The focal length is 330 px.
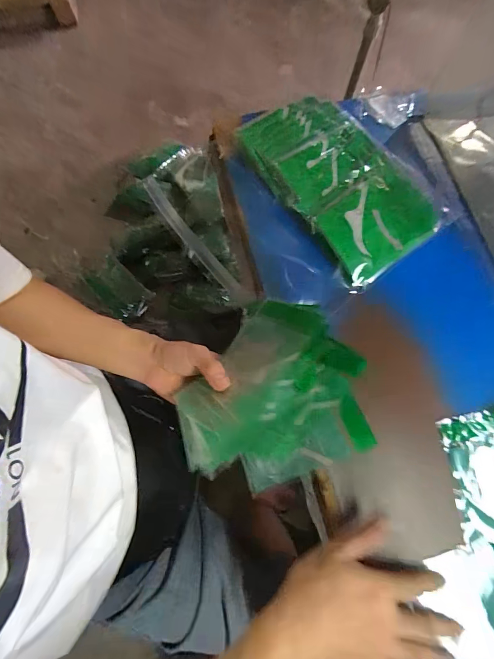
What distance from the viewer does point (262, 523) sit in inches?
24.89

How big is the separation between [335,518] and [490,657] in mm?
178

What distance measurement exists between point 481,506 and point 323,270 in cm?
32.5

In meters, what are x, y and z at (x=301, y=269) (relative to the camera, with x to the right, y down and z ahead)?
(0.079, -0.087, 0.479)

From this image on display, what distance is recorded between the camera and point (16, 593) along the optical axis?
26.6 centimetres

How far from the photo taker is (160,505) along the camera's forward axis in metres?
0.481

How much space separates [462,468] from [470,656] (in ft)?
0.538

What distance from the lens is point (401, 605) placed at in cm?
30.0

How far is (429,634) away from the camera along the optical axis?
302 millimetres

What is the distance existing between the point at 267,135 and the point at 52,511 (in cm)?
49.5

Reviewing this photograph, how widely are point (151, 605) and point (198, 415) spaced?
0.328m

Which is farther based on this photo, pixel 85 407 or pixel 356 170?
pixel 356 170

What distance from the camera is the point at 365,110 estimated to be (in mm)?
497

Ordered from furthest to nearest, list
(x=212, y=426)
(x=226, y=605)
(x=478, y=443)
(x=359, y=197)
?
(x=226, y=605) → (x=359, y=197) → (x=478, y=443) → (x=212, y=426)

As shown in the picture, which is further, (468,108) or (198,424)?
(468,108)

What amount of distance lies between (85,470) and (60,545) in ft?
0.217

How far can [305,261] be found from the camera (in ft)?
1.545

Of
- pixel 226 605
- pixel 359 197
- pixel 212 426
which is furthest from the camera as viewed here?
pixel 226 605

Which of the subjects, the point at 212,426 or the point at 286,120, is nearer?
the point at 212,426

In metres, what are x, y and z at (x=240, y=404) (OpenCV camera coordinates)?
(-0.006, 0.074, 0.327)

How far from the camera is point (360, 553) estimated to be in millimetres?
306

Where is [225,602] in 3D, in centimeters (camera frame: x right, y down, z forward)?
(-3.1, 39.6, 48.1)

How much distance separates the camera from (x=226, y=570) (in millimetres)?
502
